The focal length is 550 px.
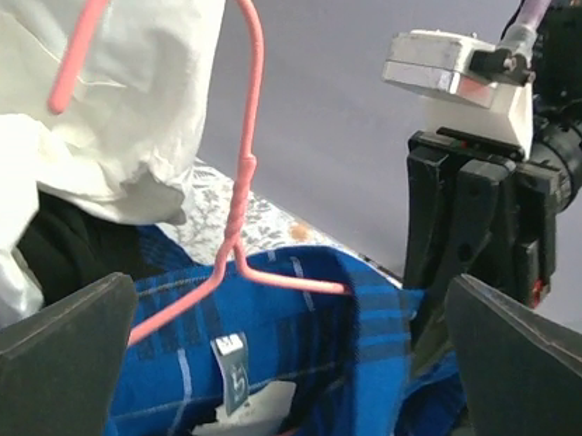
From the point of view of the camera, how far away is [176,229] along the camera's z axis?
0.698m

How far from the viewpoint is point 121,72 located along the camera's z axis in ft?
1.438

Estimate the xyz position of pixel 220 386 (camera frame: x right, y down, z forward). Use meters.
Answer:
(-0.031, 0.073, 0.238)

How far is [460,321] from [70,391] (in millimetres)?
91

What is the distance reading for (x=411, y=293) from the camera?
0.889 feet

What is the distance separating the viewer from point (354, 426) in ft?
0.759

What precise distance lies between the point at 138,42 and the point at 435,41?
0.267 metres

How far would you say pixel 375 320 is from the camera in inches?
9.36

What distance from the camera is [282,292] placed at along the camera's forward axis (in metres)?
0.243

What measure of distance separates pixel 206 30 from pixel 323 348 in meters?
0.279

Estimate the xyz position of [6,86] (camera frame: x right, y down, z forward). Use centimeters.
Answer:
(-22.9, -10.6, 44.0)

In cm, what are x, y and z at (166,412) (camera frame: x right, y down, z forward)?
(-5.2, 8.2, 22.9)

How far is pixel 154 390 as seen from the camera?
0.223 meters

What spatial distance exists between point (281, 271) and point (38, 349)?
155 millimetres

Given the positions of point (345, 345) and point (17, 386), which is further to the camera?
point (345, 345)

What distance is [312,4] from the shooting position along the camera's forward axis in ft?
2.336

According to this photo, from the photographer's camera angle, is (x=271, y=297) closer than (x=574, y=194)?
Yes

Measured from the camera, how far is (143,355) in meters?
0.220

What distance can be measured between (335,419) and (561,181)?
0.171m

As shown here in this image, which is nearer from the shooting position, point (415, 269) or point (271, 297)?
point (271, 297)

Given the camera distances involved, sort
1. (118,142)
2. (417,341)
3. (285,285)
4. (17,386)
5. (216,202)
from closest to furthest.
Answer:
(17,386), (285,285), (417,341), (118,142), (216,202)

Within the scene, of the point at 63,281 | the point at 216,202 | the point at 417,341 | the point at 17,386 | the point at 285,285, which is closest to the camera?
the point at 17,386

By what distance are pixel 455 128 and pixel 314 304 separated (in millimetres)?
120
